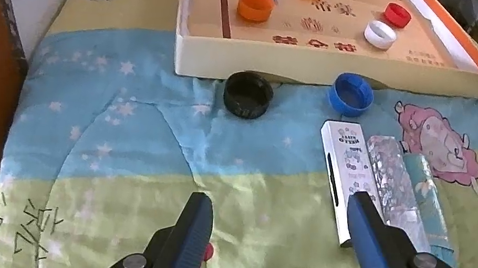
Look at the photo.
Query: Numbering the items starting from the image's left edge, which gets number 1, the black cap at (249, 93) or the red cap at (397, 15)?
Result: the black cap
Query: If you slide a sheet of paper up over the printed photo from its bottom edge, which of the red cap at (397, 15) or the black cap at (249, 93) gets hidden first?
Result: the black cap
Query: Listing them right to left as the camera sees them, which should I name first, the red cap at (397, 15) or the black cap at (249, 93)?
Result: the red cap
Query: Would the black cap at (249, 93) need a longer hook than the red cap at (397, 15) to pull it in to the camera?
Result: no
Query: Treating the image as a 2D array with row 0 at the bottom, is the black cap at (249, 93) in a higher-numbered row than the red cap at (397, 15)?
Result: no
